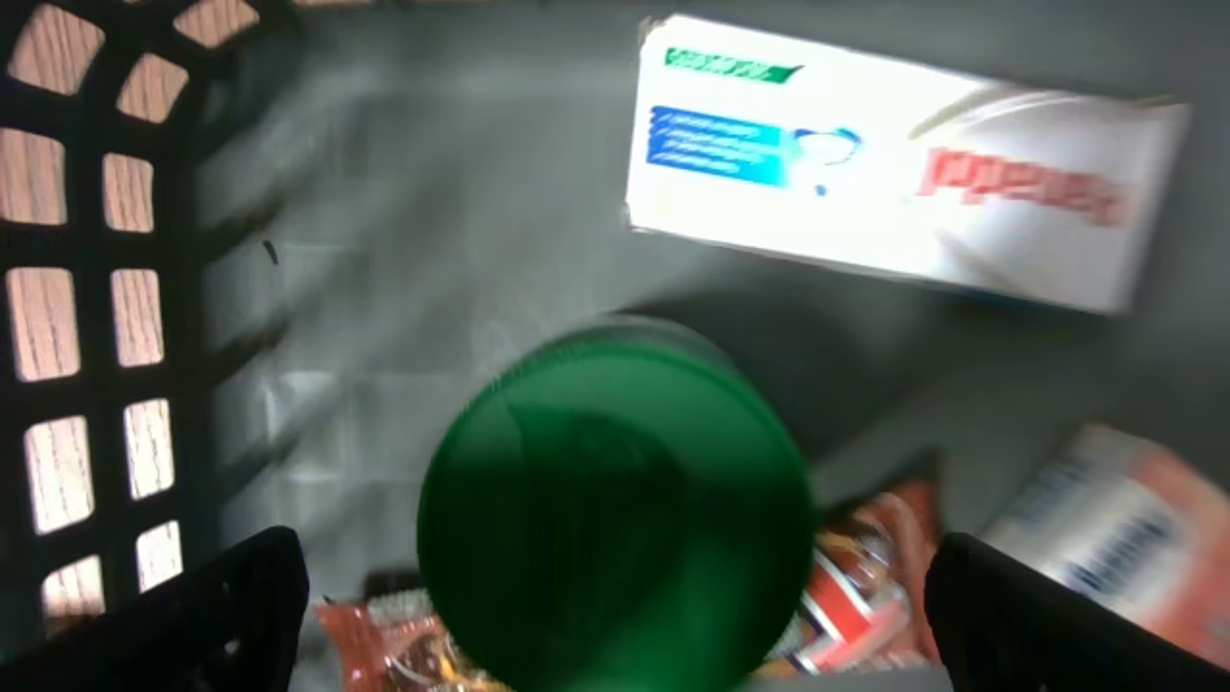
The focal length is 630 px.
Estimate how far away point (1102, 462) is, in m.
0.167
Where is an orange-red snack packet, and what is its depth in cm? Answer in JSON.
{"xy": [875, 558], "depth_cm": 16.3}
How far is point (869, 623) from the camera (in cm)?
16.0
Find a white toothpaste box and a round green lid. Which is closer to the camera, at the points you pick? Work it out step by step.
White toothpaste box: pixel (894, 164), depth ≈ 15.9 cm
Round green lid: pixel (614, 504), depth ≈ 10.0 cm
Depths: 10.0 < 15.9
Closer: round green lid
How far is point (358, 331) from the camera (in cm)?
18.7
